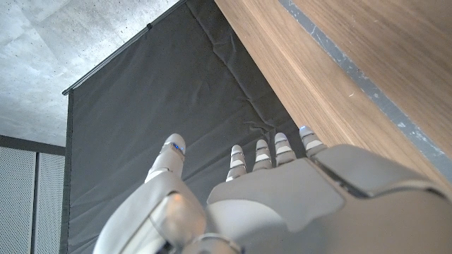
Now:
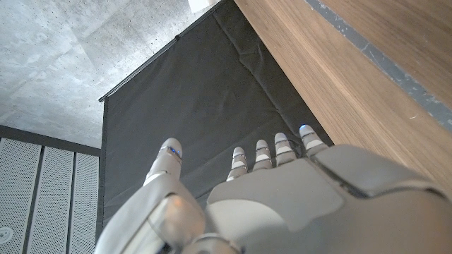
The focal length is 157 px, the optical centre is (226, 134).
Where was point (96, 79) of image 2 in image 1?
[58, 69]
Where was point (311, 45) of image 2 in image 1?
[273, 32]
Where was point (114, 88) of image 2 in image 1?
[80, 80]
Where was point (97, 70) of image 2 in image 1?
[59, 59]
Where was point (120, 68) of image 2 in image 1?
[86, 58]
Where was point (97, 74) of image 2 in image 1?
[58, 64]
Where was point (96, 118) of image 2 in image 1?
[61, 113]
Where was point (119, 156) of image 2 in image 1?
[87, 152]
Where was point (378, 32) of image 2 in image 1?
[321, 15]
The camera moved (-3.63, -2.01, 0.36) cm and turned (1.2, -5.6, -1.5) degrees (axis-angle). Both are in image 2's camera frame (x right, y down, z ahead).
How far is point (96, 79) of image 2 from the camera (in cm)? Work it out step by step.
In image 1: (58, 69)
Lens distortion: small, but non-square pixels can throw off triangulation
Estimated depth ≈ 87.2 cm
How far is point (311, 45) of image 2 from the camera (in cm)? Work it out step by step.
In image 1: (273, 32)
Lens distortion: small, but non-square pixels can throw off triangulation
Estimated depth ≈ 31.5 cm
